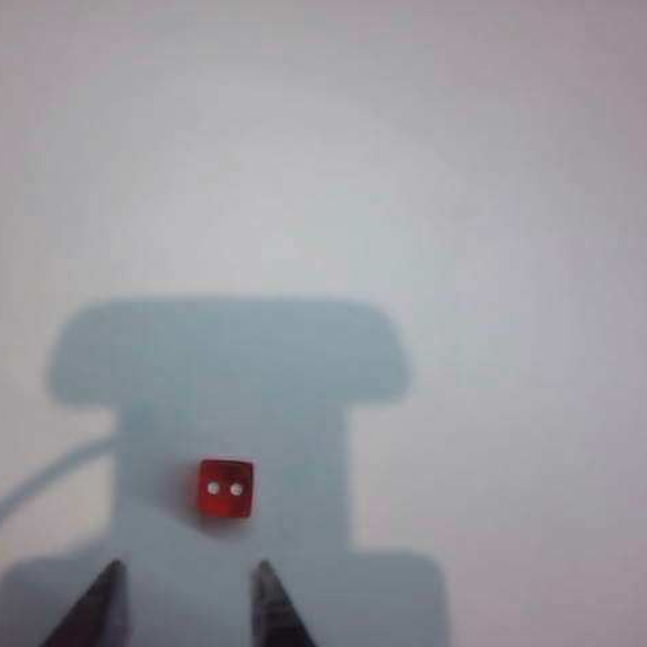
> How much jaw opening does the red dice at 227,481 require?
1.2 centimetres
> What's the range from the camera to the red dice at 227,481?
13.5 centimetres
